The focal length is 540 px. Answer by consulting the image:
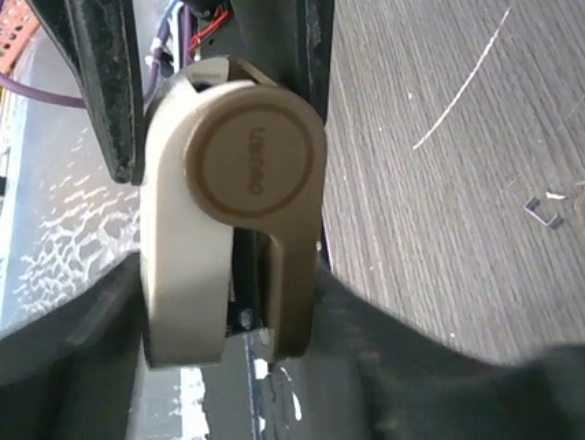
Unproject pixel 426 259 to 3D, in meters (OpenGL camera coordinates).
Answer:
(0.062, -0.018, -0.262)

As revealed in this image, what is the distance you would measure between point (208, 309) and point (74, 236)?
1.507 feet

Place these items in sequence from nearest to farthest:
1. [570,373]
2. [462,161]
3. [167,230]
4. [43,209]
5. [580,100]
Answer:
[570,373], [167,230], [580,100], [462,161], [43,209]

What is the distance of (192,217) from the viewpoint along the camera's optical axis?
9.3 centimetres

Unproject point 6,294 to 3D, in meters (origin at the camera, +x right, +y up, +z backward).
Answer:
(-0.340, -0.089, -0.607)

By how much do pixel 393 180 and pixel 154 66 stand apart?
0.952 ft

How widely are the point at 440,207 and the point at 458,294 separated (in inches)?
1.64

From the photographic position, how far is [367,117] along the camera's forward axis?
307 millimetres

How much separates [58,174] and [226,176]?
1.840 feet

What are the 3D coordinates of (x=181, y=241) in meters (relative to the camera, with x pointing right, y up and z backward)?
(-0.020, -0.004, -0.096)

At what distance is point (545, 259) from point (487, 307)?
0.100 feet

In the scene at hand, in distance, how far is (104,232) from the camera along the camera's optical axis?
0.474m

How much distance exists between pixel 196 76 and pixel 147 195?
0.024 m

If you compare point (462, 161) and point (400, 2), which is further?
point (400, 2)

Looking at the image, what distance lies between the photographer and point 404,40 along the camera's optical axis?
302 mm

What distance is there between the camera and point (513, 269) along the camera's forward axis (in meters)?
0.235

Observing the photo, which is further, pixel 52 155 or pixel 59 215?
pixel 52 155

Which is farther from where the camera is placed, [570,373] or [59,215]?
[59,215]

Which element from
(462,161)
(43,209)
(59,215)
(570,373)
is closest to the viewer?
(570,373)

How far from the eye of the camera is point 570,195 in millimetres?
227

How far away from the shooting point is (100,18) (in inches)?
3.37

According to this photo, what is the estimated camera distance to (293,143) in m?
0.090

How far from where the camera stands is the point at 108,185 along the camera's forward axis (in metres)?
0.493
